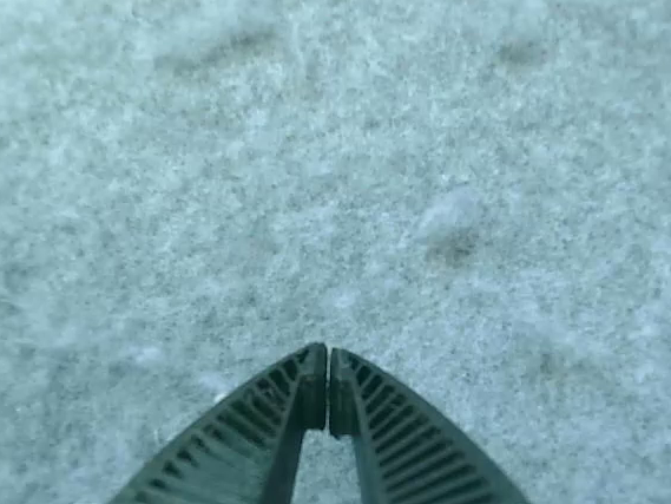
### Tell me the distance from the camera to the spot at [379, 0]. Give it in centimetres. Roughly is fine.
15 cm

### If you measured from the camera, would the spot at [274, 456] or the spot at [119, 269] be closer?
The spot at [274, 456]

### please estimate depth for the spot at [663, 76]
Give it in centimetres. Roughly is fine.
14 cm

